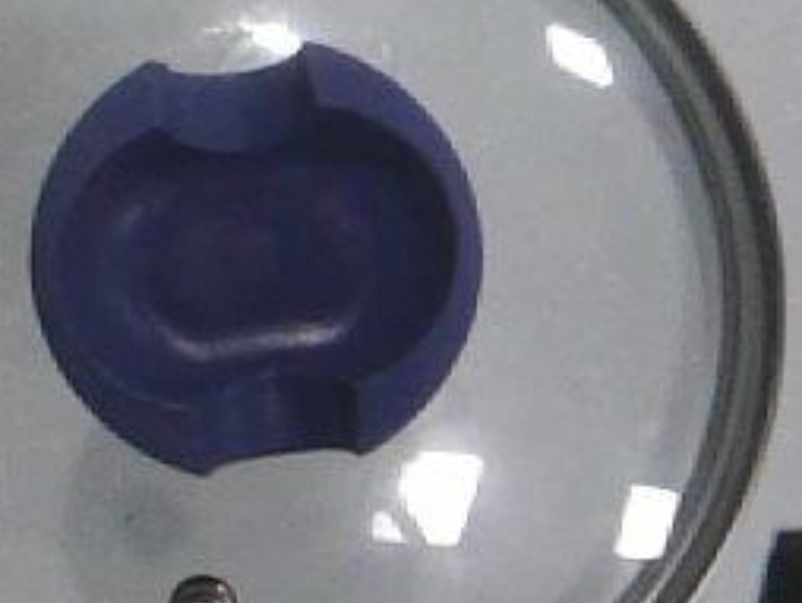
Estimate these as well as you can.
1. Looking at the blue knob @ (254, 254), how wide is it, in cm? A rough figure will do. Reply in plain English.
In reality, the blue knob @ (254, 254) is 6 cm wide.
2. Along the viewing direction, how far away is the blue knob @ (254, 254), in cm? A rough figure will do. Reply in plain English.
The distance between the lens and the blue knob @ (254, 254) is 21 cm.
